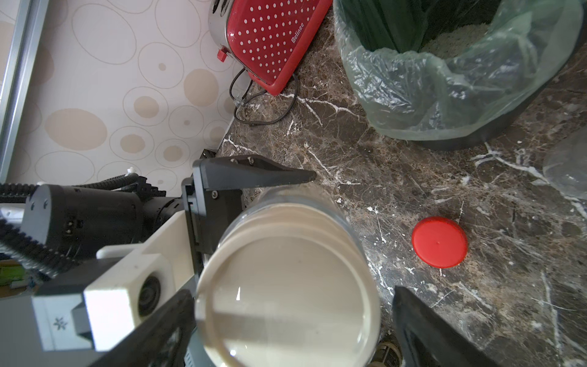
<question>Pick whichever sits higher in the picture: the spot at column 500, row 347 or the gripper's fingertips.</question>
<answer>The gripper's fingertips are higher in the picture.</answer>
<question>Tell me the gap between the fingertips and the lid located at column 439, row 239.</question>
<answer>0.296 m from the fingertips.</answer>
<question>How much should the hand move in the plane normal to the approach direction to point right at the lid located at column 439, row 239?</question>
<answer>You'd move 0.212 m to the right and 0.114 m down.</answer>
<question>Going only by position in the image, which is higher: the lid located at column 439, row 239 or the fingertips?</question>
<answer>The lid located at column 439, row 239 is higher in the image.</answer>
